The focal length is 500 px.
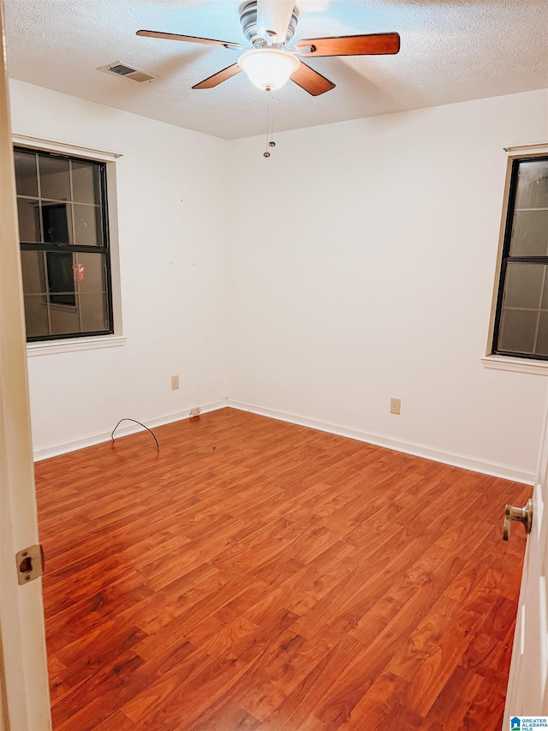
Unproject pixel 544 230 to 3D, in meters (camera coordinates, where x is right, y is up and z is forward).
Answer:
(1.82, 0.91, 3.37)

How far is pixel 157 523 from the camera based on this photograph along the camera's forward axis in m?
2.87

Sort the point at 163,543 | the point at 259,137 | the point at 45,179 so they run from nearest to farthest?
the point at 163,543, the point at 45,179, the point at 259,137

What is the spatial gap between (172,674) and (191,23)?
285 cm

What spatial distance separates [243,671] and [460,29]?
9.65 feet

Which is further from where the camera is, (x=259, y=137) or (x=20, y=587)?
(x=259, y=137)

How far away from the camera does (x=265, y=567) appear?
2.47 meters

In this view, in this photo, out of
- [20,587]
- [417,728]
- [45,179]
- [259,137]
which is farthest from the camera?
[259,137]

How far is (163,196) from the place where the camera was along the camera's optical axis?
4309mm

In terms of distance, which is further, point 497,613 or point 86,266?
point 86,266

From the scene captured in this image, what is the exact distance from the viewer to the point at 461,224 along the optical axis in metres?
3.58

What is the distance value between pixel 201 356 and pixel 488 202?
9.25ft

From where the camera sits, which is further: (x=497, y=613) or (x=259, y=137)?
(x=259, y=137)

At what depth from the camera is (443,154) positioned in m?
3.60

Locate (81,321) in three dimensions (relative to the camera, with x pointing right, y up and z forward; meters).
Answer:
(-1.55, 0.35, 4.04)

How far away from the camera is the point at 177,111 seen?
3863 millimetres

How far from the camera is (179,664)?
1869 mm

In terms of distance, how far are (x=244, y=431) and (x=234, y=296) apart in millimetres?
1409

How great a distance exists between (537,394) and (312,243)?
2.16 m

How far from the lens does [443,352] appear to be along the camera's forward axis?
3779 mm

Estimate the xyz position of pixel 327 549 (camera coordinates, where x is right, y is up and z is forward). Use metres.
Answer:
(0.28, -0.97, 2.64)

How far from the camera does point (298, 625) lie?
6.86 ft

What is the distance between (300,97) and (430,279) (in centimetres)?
159
